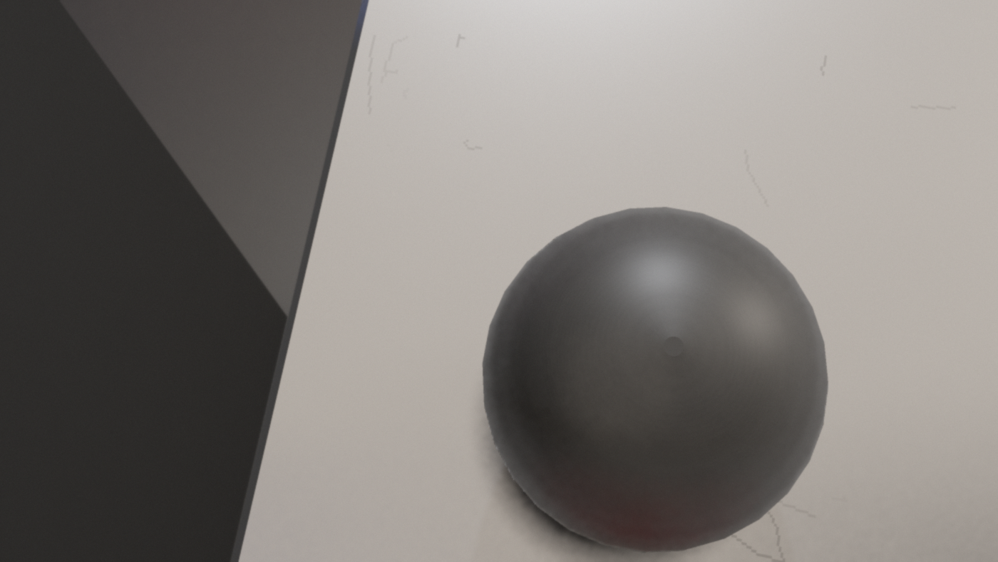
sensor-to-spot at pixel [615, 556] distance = 30 cm
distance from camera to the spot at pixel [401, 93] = 32 cm
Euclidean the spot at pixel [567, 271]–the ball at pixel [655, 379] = 3 cm
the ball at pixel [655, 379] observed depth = 24 cm
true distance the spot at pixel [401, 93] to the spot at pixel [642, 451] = 12 cm
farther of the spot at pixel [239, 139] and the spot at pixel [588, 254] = the spot at pixel [239, 139]
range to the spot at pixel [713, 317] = 24 cm
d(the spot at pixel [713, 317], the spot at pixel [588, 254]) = 3 cm
